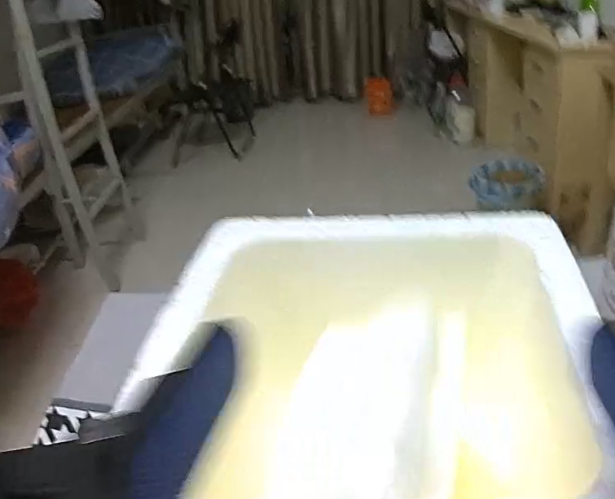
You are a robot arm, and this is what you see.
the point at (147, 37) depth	3.19 m
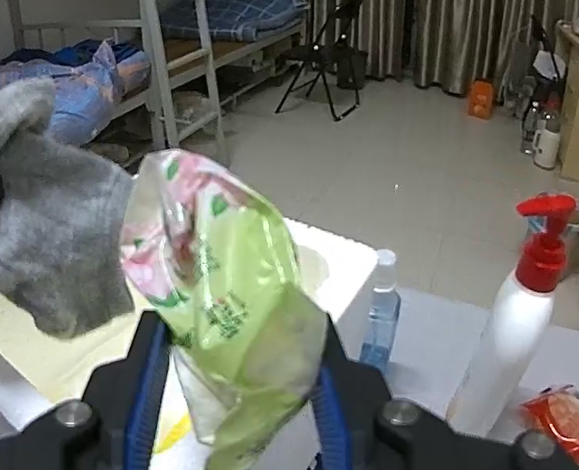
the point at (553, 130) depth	2.35 m
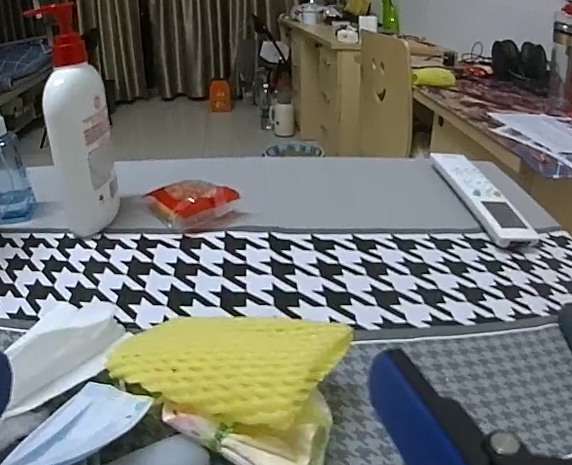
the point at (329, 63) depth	1.81 m
